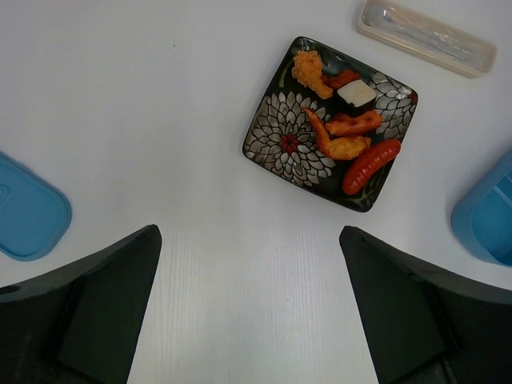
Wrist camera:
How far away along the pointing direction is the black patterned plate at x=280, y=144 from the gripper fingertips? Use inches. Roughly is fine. Approx. 10 inches.
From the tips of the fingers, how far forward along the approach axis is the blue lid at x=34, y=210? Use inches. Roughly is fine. The blue lid at x=34, y=210: 6 inches.
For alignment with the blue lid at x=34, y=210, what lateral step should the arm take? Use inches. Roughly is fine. 11 inches left or so.
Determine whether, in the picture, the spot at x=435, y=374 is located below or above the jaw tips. In the picture, the spot at x=435, y=374 is below the jaw tips.
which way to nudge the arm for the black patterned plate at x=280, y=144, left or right Right, as far as I can tell.
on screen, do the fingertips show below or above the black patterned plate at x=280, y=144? The fingertips appear below the black patterned plate at x=280, y=144 in the frame.
